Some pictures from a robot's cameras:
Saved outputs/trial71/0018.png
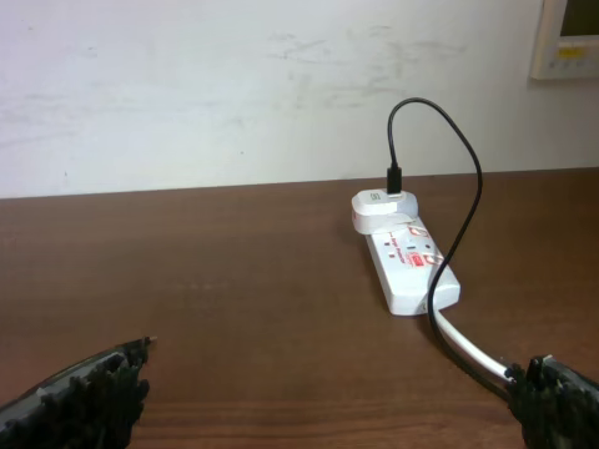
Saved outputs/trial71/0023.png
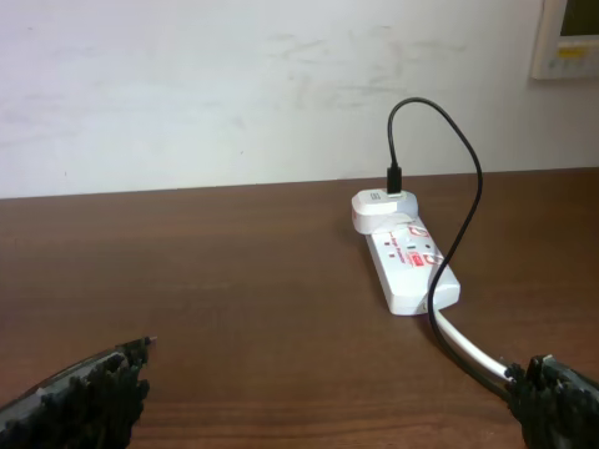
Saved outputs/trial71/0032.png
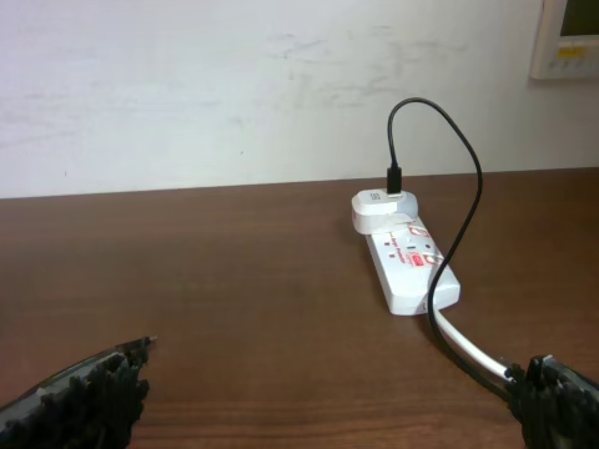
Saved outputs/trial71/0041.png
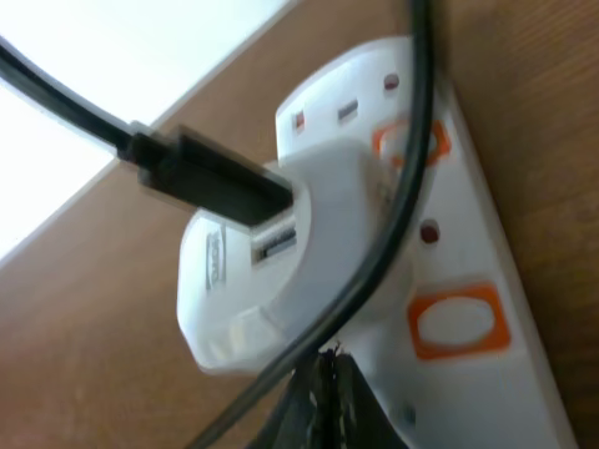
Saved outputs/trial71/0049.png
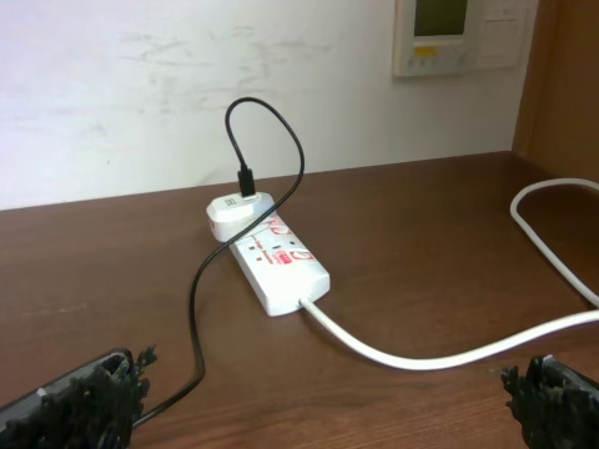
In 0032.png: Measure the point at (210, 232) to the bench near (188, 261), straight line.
Around 6.1cm.
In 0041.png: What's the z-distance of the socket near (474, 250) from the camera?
The camera is 9.8cm from the socket near (474, 250).
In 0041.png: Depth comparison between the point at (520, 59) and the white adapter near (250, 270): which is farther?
The point at (520, 59), by depth.
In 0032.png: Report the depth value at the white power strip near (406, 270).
36.8cm from the camera.
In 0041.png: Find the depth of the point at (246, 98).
About 24.8cm.
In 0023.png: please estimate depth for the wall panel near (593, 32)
50.1cm.
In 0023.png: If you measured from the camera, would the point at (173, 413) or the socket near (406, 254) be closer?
The point at (173, 413) is closer to the camera.
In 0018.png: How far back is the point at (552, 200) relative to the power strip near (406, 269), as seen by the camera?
Something like 15.5cm.
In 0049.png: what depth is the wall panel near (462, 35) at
About 57.9cm from the camera.
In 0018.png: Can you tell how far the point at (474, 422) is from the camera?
26.2cm, roughly.
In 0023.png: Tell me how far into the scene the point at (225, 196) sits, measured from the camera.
The depth is 60.1cm.
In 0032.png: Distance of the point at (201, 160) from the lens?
61.6cm, roughly.
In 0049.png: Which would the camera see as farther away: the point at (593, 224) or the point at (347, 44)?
The farther one is the point at (347, 44).
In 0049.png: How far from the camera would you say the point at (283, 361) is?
About 31.4cm.
